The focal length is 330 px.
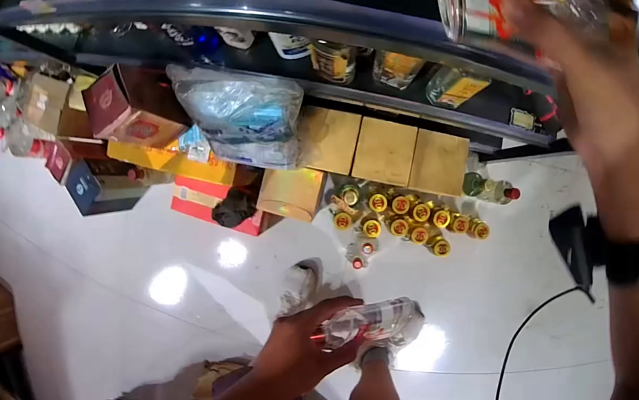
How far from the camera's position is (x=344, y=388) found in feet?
3.23

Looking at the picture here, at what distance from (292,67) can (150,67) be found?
12.83 inches

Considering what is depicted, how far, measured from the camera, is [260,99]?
0.55 metres

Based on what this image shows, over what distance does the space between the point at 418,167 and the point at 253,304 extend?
2.348 feet

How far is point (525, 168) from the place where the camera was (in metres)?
0.97

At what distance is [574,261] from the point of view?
0.669 ft

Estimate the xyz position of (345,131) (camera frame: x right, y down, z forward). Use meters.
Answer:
(0.058, -0.153, 0.734)

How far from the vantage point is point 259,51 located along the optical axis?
1.966ft

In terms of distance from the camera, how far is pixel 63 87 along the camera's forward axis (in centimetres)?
78.4

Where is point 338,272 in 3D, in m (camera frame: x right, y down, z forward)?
(0.060, 0.233, 1.054)

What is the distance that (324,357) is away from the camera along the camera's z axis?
1.085 ft

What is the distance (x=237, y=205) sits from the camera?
868 mm

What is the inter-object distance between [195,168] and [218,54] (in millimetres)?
304

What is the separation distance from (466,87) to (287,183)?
438mm

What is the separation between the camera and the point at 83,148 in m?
0.86

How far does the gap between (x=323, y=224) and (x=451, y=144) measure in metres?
0.47

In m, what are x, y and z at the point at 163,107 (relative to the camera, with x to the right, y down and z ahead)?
(-0.390, -0.219, 0.735)
